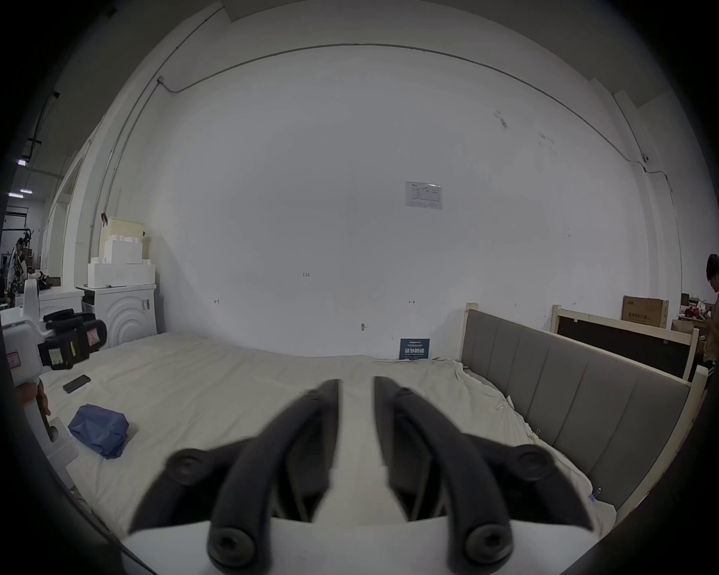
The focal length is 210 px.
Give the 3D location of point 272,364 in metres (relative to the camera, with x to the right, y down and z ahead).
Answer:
(-0.442, 0.384, 0.976)

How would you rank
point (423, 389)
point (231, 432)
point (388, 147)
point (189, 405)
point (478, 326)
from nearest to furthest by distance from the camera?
point (231, 432) < point (189, 405) < point (423, 389) < point (478, 326) < point (388, 147)

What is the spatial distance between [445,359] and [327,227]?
101.1 centimetres

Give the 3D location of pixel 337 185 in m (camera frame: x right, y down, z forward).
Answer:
(-0.132, -0.612, 1.166)

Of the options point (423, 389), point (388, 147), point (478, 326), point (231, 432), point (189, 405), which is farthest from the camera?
point (388, 147)

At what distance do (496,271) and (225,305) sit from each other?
5.762 feet

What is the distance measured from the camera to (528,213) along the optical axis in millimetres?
1129

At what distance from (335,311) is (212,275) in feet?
2.89

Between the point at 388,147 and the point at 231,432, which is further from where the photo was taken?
the point at 388,147

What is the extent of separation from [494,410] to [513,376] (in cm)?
14.1

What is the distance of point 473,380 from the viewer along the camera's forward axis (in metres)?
0.78

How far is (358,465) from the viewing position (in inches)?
15.70

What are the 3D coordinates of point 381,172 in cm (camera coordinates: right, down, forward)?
(12.9, -69.6, 115.6)

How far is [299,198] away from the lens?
1175 millimetres

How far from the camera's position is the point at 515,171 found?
1.12 meters

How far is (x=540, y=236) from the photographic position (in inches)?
44.56

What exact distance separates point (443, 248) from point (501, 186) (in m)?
0.65

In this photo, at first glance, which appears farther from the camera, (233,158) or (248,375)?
(233,158)

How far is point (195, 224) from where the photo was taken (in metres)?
1.20

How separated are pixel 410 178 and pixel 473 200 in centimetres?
42.7

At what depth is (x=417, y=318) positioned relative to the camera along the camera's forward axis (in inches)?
46.94

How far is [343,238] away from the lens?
3.877 ft

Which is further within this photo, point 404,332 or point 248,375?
point 404,332
